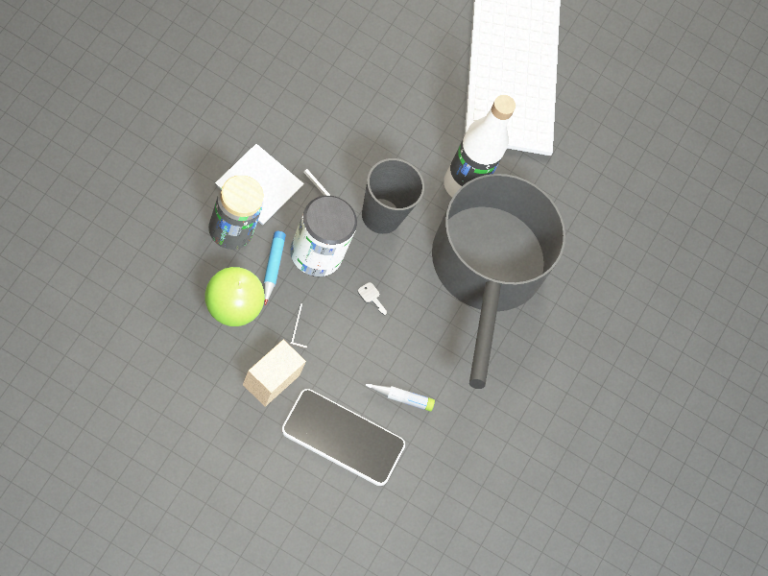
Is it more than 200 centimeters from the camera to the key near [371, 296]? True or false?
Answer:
True.
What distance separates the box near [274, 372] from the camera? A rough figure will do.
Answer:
302 centimeters.
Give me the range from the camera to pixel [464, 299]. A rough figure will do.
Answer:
It's 317 centimeters away.
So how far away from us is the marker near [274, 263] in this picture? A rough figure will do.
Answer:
About 313 centimeters.
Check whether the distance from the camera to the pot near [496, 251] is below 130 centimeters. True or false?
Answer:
False.
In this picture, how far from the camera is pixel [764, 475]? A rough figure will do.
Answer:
It's about 316 centimeters away.
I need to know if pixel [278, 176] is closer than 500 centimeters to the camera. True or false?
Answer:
True.
